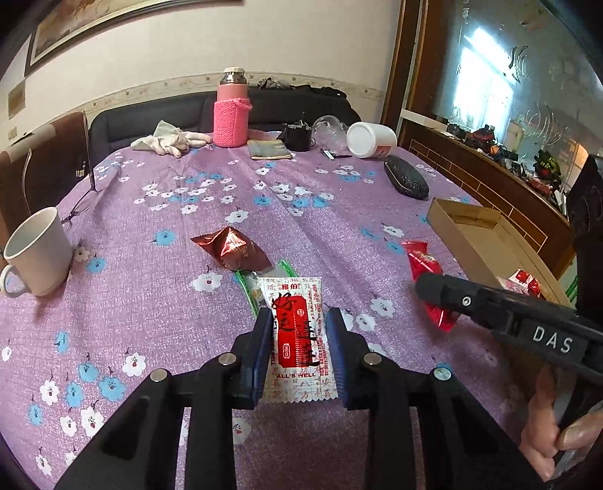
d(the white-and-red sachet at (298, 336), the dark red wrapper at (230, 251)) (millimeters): 93
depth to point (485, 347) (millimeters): 156
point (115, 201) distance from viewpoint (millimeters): 262
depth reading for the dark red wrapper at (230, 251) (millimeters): 174
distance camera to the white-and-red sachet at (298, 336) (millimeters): 110
